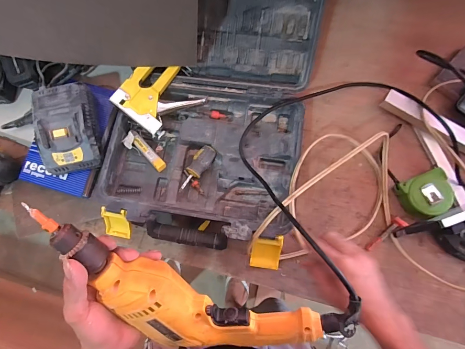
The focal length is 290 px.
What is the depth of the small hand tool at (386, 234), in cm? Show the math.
Edges: (365, 249), (406, 222)
Real size parallel to the image plane: about 8.7 cm
Apparent size = sqrt((406 - 365)^2 + (249 - 222)^2) = 49 px
Distance from the camera = focal length * real size / apparent size = 290 * 8.7 / 49 = 51.5 cm
